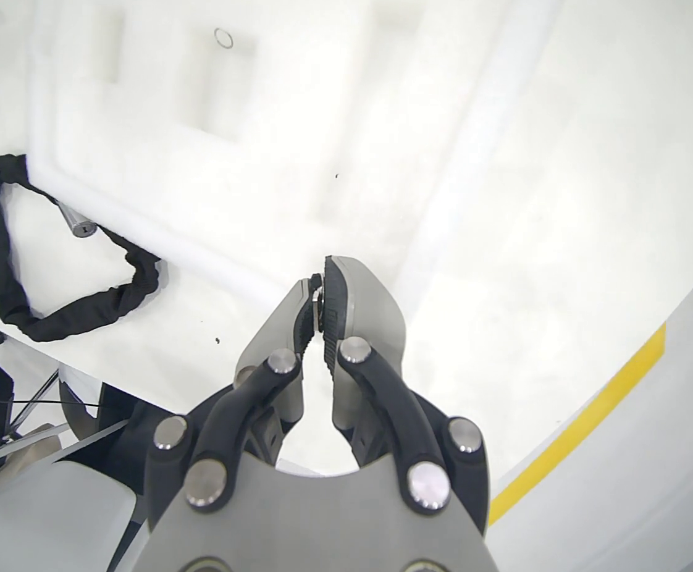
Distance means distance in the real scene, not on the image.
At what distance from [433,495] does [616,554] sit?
7.523 feet

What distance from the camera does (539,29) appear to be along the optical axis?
0.643 feet

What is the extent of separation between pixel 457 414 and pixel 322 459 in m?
0.17

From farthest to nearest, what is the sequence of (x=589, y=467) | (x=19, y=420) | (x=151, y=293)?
(x=589, y=467) > (x=19, y=420) > (x=151, y=293)

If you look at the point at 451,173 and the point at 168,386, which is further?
the point at 168,386

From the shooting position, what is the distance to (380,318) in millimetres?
94

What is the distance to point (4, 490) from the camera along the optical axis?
30.9cm

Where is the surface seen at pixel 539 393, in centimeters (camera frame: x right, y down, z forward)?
(20.3, 11.4, 31.8)

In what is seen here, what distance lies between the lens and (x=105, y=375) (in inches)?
12.77

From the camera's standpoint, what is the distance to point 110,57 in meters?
0.18

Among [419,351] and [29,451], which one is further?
[29,451]

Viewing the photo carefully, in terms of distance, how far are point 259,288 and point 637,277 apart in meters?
0.35

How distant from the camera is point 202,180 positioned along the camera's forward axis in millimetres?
217

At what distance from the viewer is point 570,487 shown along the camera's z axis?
4.016 feet

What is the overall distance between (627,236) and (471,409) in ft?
0.73

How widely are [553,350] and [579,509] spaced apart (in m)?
1.57

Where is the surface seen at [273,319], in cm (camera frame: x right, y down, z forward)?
(-2.7, 1.2, 10.2)

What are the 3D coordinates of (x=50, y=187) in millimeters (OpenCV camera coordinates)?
(-247, -82, 217)

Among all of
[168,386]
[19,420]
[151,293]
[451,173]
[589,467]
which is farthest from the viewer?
[589,467]

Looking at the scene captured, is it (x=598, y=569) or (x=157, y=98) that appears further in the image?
(x=598, y=569)

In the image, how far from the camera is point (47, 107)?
0.19m

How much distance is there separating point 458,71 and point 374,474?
0.820ft

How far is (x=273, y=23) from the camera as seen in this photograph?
0.18 m
